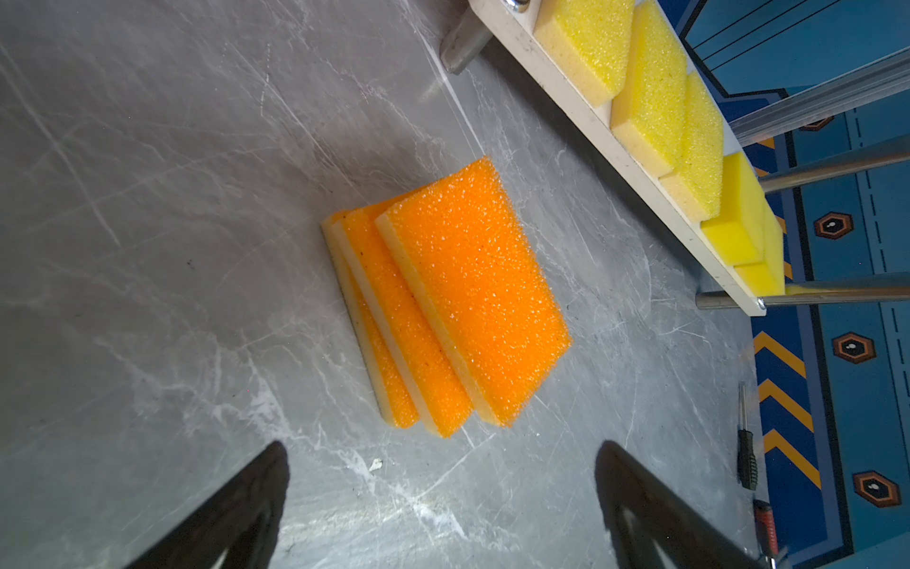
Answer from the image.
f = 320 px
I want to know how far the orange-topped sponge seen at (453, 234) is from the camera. Approx. 15.3 cm.
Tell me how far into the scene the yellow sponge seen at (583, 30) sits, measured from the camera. Approx. 19.9 cm.
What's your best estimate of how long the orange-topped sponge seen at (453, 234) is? Approx. 11.3 cm.
